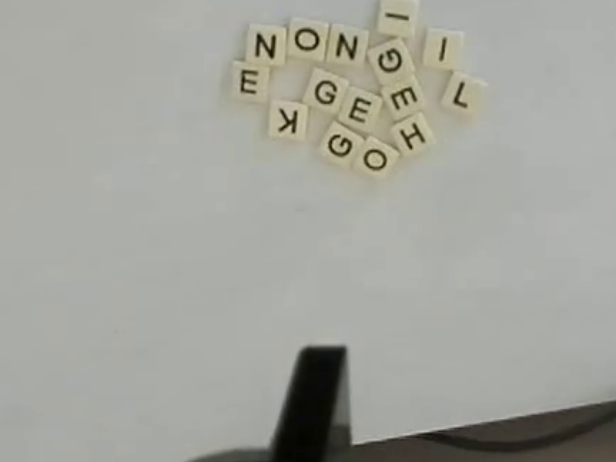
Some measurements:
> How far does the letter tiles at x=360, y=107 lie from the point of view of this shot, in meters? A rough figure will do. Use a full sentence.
Measured from the camera, the letter tiles at x=360, y=107 is 0.53 m away.
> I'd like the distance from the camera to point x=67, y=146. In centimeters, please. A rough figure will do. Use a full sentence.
Point x=67, y=146 lies at roughly 55 cm from the camera.
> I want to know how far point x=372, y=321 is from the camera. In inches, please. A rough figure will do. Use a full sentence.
From the viewpoint of this photo, point x=372, y=321 is 22 in away.
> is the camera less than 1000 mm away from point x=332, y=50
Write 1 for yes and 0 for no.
1
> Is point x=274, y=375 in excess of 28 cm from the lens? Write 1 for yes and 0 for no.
1
